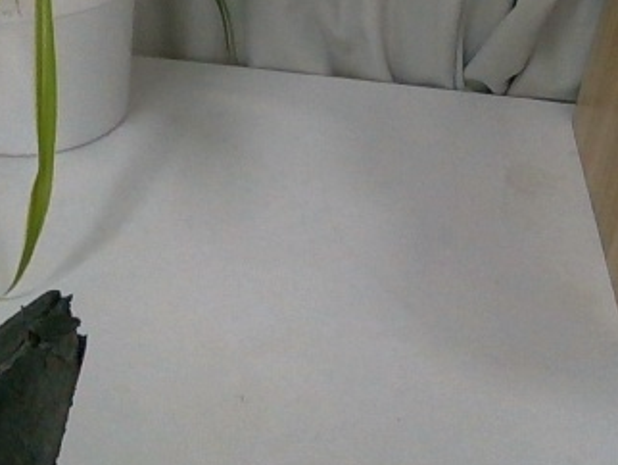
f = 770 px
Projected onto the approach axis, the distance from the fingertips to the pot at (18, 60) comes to 14.7 inches.
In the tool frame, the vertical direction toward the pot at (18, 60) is down.
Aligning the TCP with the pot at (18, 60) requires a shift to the left.
